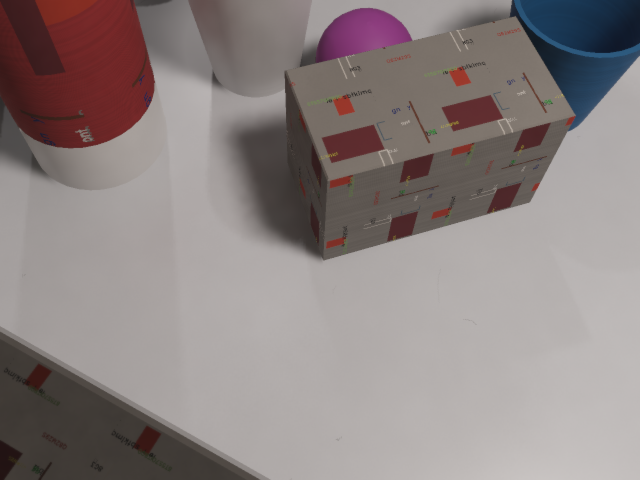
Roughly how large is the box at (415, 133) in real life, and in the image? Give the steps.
Actual size ≈ 14.3 cm
Endpoints: (290, 169), (561, 93)
Size in the image = √((561 − 290)² + (169 − 93)²) = 281 px
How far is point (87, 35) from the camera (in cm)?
31.2
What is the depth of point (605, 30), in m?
0.412
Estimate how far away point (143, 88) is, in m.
0.370
